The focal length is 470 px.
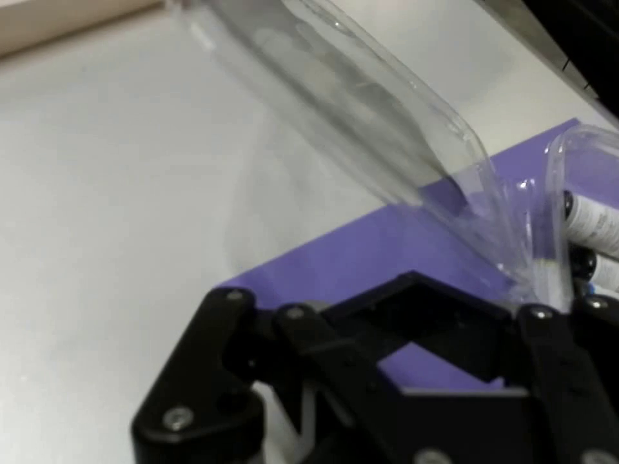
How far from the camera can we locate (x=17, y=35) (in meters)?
0.26

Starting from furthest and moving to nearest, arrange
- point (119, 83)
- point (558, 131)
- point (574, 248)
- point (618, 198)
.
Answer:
1. point (558, 131)
2. point (618, 198)
3. point (119, 83)
4. point (574, 248)

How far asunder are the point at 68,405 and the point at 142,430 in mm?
111

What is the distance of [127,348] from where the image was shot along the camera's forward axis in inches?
7.41

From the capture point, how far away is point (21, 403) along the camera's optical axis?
0.554 ft

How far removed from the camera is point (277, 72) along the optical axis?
0.32 m

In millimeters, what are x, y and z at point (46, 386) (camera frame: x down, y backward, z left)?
(56, -174, 96)

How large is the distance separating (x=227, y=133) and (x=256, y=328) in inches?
6.79

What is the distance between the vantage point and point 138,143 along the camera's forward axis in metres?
0.25

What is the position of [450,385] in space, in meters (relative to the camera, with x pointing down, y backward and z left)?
(0.037, -0.113, -0.034)

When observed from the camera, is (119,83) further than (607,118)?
No

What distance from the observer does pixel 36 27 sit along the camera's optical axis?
0.880 feet

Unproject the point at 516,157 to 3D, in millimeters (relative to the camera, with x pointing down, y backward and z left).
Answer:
(-51, -323, -142)

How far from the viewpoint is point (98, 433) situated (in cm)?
16.9

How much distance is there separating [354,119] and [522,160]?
0.12 metres

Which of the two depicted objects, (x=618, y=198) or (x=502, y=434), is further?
(x=618, y=198)

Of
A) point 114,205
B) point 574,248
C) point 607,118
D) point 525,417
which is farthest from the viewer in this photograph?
point 607,118

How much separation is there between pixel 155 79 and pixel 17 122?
0.256 feet

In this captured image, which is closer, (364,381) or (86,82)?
(364,381)

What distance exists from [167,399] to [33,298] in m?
0.13

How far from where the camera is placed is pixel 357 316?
12.8cm

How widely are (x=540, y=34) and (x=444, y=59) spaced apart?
0.14 metres

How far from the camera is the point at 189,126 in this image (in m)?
0.27
